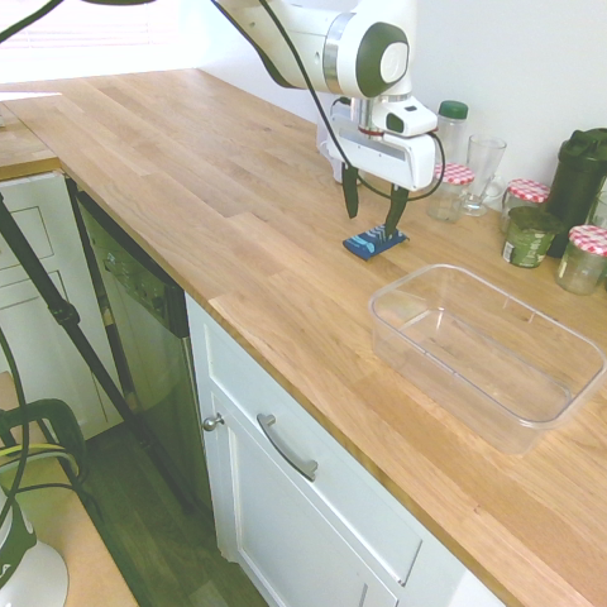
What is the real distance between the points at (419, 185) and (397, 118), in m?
0.097
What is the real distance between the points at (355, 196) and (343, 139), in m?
0.098
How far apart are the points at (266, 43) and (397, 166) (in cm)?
24.2
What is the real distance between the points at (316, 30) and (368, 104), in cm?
12.8
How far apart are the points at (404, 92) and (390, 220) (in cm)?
19.0
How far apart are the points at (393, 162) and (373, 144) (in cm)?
4.7
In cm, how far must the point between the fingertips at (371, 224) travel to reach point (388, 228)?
5.3
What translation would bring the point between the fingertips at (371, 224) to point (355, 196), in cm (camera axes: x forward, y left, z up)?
0.0, 2.6, 4.7
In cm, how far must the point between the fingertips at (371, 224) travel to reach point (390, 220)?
6.0
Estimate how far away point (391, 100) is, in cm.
67.9
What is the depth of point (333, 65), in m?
0.585
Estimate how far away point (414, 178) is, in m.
0.704
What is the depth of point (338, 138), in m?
0.790
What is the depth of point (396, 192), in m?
0.752
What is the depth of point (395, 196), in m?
0.757
